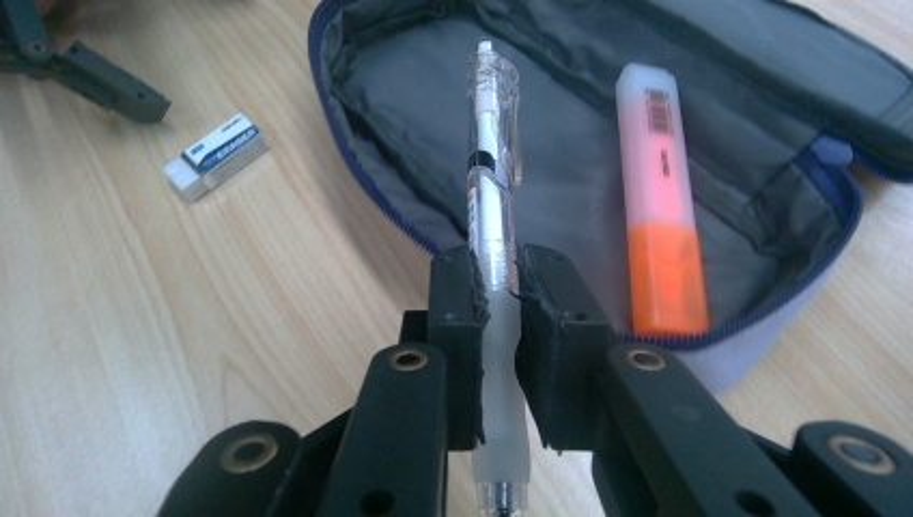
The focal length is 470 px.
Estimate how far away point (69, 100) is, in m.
0.23
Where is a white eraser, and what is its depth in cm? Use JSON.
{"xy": [218, 158], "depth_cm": 20.4}
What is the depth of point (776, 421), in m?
0.17
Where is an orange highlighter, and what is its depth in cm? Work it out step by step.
Pixel: (659, 205)
Edges: (625, 202), (691, 198)
Span in pixels = √((691 - 625)² + (202 - 198)²) = 66 px
Real span ≈ 2.5 cm
Distance from the camera = focal length · real span / span in pixels = 470 · 2.5 / 66 = 17.8 cm
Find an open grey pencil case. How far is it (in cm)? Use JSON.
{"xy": [604, 98], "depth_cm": 21.8}
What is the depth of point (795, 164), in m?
0.18
